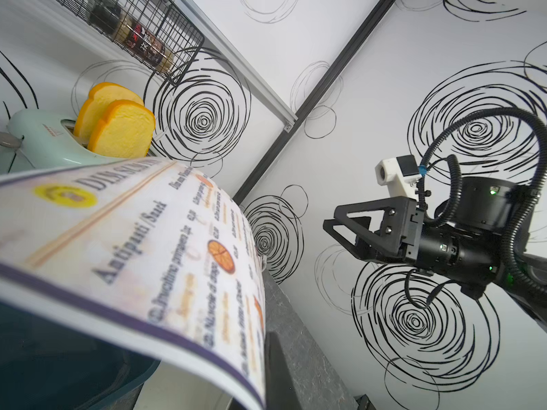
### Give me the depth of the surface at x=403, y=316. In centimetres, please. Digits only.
63

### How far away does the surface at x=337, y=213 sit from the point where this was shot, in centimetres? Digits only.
29

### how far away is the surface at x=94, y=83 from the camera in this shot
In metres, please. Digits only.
0.45

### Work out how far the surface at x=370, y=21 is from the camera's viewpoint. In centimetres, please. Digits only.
74

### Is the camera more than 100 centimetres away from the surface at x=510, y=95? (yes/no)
no

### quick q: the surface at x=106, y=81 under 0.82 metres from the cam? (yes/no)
yes

